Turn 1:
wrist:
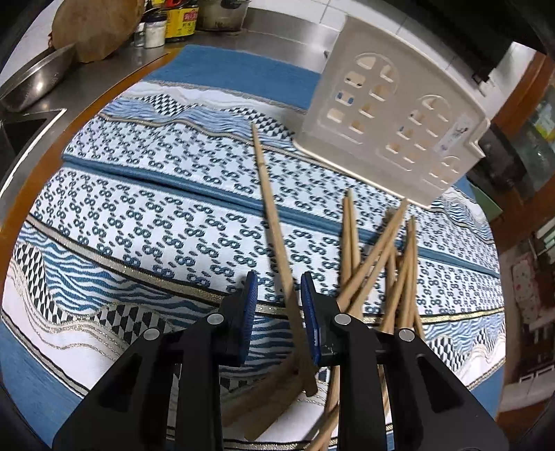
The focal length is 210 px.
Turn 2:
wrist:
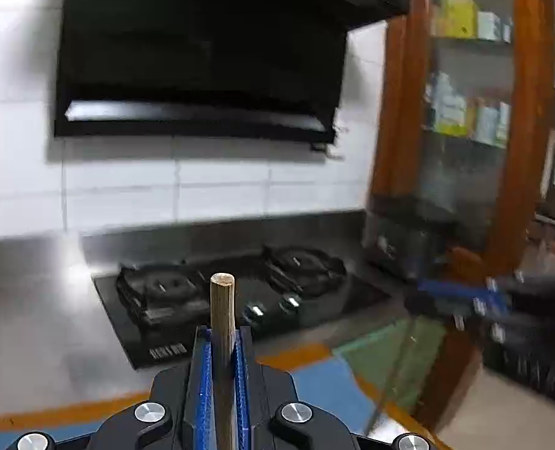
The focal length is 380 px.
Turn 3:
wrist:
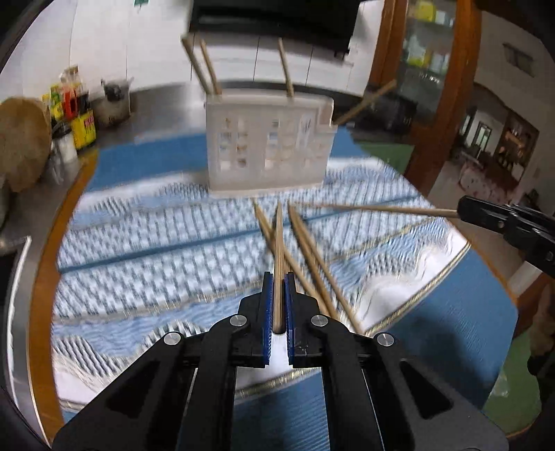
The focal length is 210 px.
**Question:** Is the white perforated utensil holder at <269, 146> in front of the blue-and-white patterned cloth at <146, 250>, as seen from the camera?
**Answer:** No

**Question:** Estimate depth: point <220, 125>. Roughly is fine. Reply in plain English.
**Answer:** About 235 millimetres.

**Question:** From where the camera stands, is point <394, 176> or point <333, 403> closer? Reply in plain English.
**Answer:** Looks like point <333, 403>.

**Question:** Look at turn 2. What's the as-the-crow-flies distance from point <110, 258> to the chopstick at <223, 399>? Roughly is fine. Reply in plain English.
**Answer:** About 990 millimetres, straight-line.

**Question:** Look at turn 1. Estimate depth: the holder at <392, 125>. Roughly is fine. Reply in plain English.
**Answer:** Roughly 154 millimetres.

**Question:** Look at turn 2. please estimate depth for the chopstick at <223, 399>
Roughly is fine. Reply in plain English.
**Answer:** That's 108 millimetres.

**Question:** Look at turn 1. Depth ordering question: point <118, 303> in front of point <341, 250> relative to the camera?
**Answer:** Yes

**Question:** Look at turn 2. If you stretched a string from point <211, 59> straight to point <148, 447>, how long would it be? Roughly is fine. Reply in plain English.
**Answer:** ~1007 millimetres

